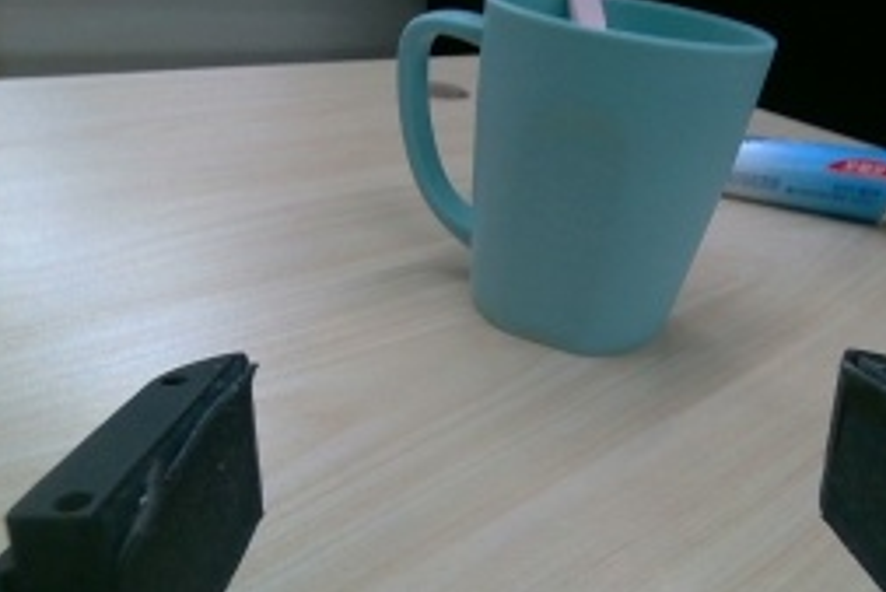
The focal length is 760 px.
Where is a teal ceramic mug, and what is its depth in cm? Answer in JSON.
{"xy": [614, 106], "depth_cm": 20.2}
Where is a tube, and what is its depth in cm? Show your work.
Location: (849, 180)
Edges: (832, 215), (839, 146)
Apparent size = √((839 − 832)² + (215 − 146)²) = 69 px
Real size ≈ 3.6 cm
Distance = focal length × real size / apparent size = 760 × 3.6 / 69 = 39.7 cm
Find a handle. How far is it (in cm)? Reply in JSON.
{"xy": [439, 22], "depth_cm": 24.8}
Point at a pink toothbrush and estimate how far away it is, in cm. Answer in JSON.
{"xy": [586, 1], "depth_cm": 25.1}
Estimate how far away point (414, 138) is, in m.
0.267
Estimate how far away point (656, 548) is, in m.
0.181
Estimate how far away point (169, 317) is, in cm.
23.8
